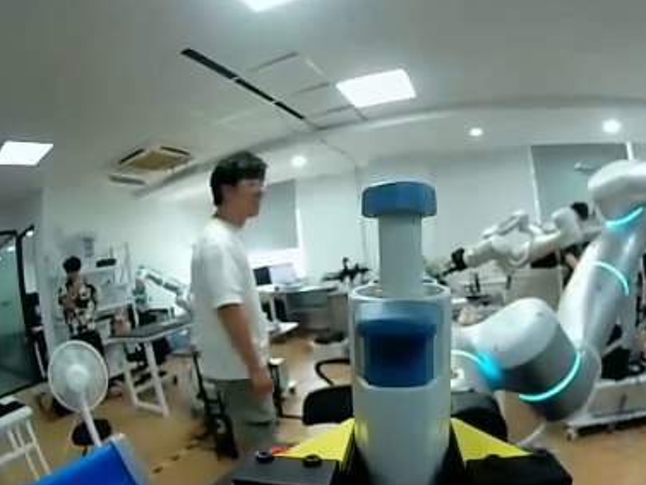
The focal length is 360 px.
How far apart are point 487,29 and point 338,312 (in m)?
3.405

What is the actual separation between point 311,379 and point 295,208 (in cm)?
311.7

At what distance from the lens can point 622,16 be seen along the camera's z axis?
1448 mm

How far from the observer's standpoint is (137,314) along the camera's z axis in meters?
4.500

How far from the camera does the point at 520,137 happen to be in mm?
4224

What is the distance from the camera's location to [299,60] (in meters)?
2.465

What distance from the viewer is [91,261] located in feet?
13.445

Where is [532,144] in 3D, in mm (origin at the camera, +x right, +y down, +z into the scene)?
(2928, -1516, 4526)

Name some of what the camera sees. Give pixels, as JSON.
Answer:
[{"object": "pipette", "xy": [400, 425]}]

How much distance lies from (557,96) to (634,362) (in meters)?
2.819

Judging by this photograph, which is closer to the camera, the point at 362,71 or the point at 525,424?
the point at 525,424

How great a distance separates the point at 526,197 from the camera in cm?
458.9

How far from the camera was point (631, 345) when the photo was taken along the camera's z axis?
1.652 meters

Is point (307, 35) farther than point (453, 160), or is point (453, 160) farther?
point (453, 160)

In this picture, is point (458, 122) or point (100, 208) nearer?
point (458, 122)

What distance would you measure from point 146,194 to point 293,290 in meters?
2.730

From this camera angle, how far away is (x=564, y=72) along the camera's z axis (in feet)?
8.136

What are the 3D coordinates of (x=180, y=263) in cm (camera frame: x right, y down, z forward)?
(-240.7, 28.2, 580.2)
